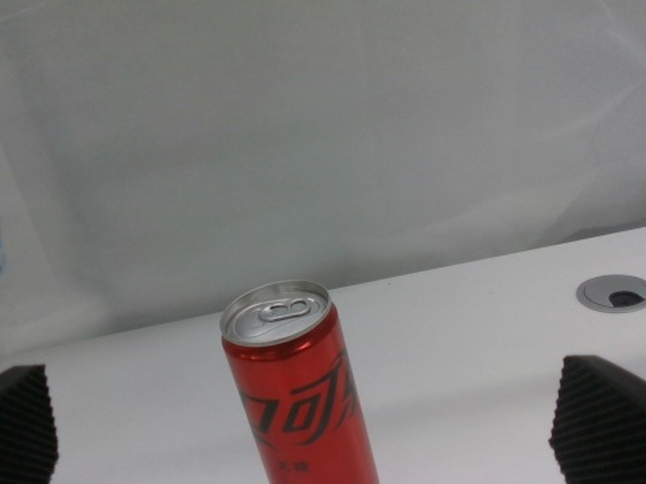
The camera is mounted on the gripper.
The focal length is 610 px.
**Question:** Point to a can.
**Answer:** column 299, row 391

